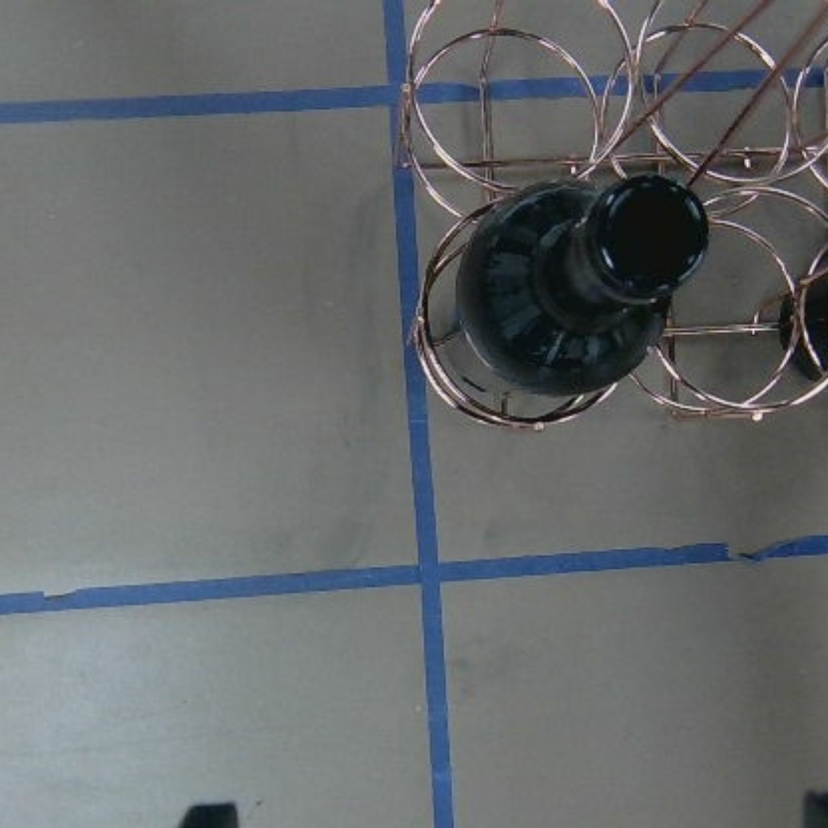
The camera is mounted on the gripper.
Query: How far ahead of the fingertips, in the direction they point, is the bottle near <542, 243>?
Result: About 12.9 cm.
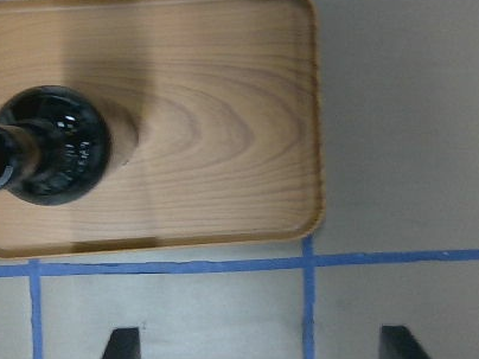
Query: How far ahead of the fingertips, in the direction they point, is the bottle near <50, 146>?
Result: About 12.8 cm.
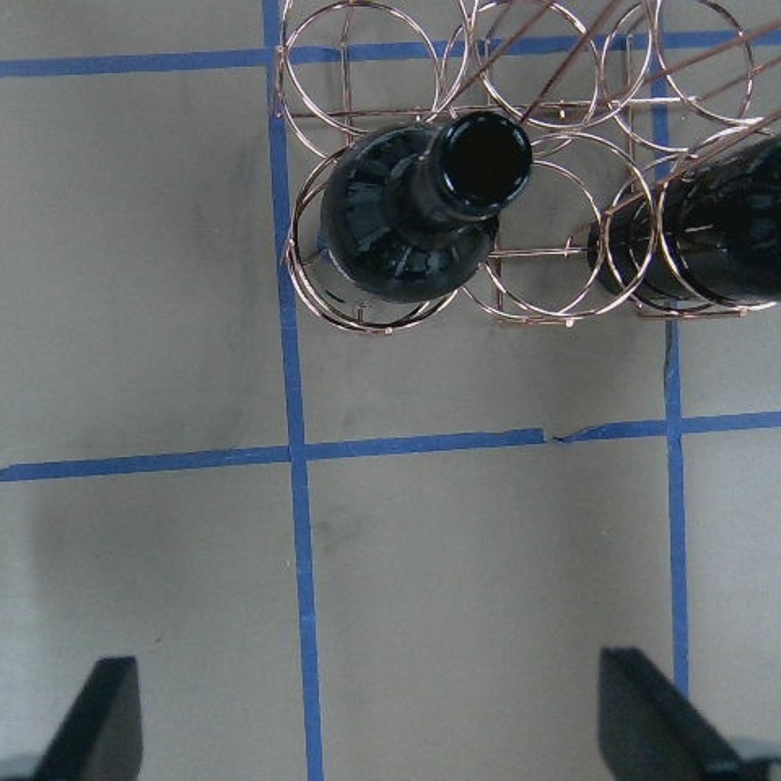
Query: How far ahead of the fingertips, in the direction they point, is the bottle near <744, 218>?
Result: About 15.4 cm.
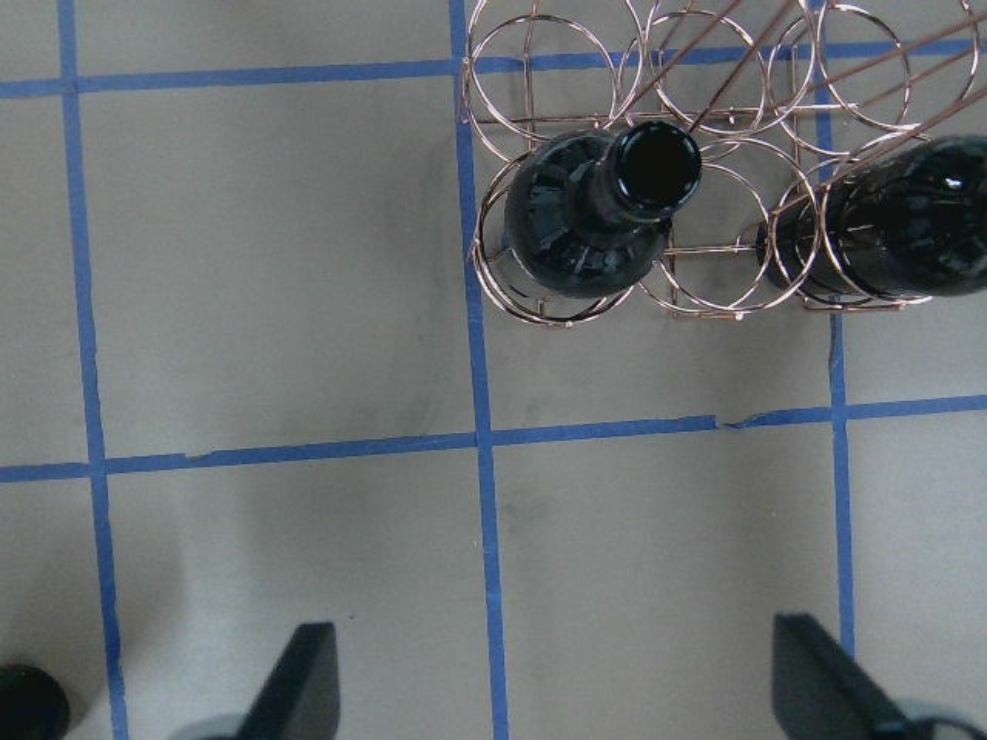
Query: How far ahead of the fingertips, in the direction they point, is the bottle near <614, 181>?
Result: About 6.0 cm.
